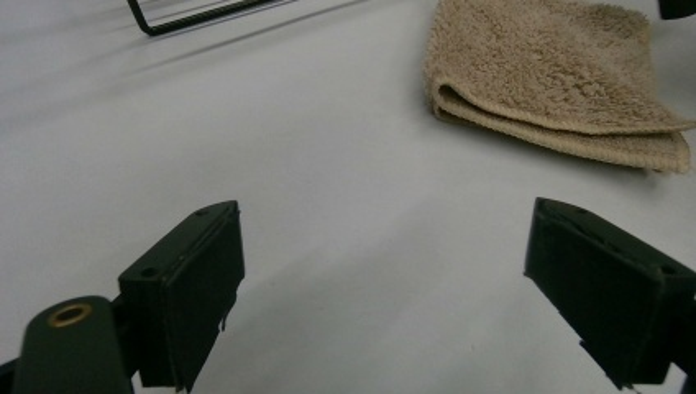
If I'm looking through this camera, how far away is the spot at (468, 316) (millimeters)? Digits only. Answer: 127
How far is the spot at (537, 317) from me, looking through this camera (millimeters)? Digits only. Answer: 129
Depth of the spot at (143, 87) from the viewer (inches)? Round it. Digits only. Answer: 7
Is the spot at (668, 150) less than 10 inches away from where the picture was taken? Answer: yes
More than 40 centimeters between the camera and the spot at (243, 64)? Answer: no
